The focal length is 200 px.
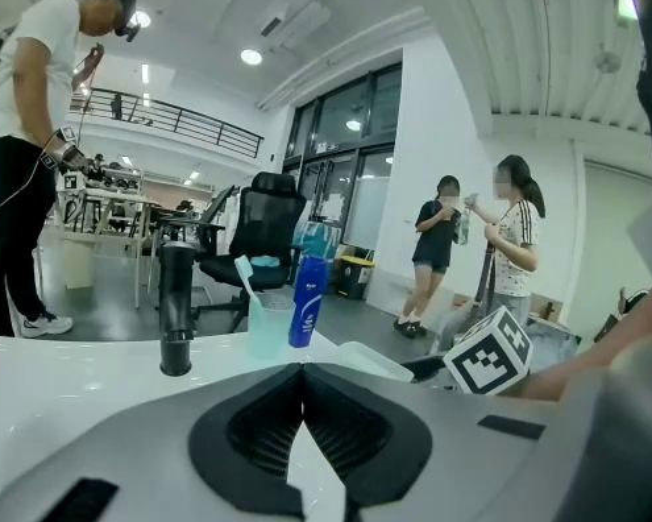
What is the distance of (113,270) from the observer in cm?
142.8

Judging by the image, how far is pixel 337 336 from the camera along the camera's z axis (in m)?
1.515

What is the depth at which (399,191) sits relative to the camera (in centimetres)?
264.6

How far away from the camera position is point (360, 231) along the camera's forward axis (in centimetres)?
347.5

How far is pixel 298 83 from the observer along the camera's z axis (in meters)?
3.969

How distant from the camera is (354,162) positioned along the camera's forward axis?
11.562 ft

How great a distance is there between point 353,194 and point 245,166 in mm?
3450

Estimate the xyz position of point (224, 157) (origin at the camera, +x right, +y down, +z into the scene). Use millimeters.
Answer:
(-2634, -2817, 4552)

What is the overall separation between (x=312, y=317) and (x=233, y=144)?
6.091 m

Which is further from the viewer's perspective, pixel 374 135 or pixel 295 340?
pixel 374 135

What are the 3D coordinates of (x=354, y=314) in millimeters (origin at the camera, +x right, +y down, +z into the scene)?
(320, 575, 2114)

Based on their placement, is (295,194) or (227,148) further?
(227,148)

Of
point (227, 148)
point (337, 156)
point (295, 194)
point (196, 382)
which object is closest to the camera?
point (196, 382)

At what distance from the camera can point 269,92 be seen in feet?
15.114

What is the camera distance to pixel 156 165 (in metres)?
3.841

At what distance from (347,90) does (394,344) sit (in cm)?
516.0

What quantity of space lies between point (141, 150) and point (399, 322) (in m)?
6.143

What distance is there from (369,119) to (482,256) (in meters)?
3.147

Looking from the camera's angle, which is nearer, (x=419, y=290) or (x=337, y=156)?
(x=419, y=290)

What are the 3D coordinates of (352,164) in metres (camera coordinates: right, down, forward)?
(0.523, -1.816, 3.562)

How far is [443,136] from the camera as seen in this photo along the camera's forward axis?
2.236 metres

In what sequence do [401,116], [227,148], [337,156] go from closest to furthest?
1. [401,116]
2. [337,156]
3. [227,148]

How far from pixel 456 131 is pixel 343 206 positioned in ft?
7.168
